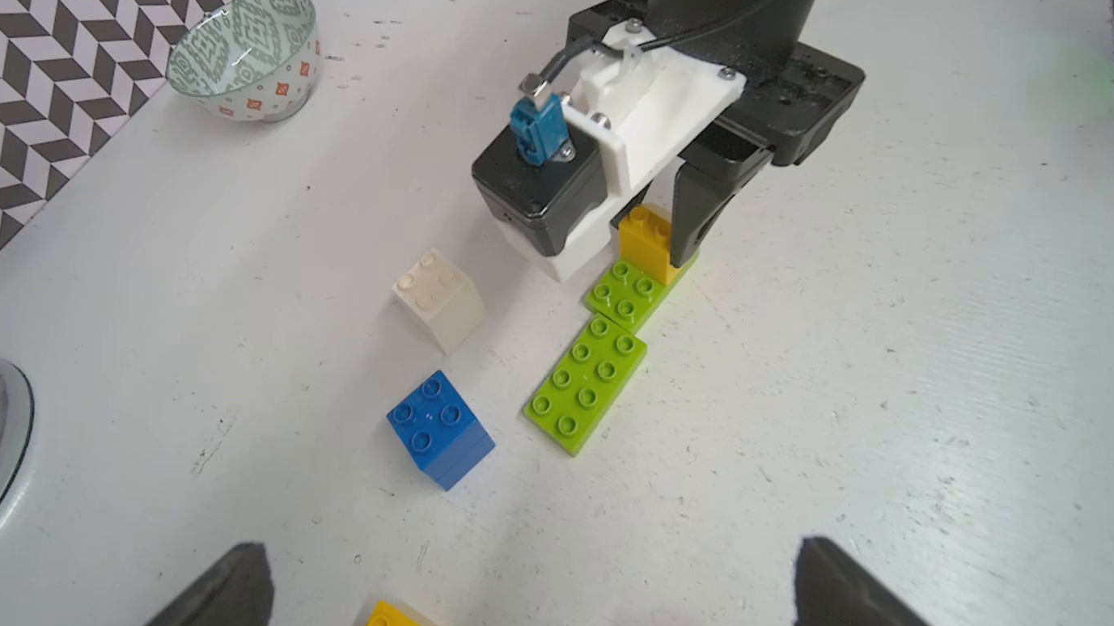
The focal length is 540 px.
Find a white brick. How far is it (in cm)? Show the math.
Position in the image: (438, 298)
Edges: (411, 267), (472, 332)
Apparent size = √((472 - 411)² + (332 - 267)²) = 89 px
Physical size ≈ 4.6 cm
Depth = focal length · physical size / apparent size = 540 · 4.6 / 89 = 27.9 cm
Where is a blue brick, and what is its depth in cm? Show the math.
Position in the image: (441, 428)
Edges: (410, 394), (469, 472)
Apparent size = √((469 - 410)² + (472 - 394)²) = 98 px
Physical size ≈ 4.4 cm
Depth = focal length · physical size / apparent size = 540 · 4.4 / 98 = 24.2 cm
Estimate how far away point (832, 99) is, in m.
0.194
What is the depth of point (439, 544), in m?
0.246
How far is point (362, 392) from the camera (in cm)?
29.2
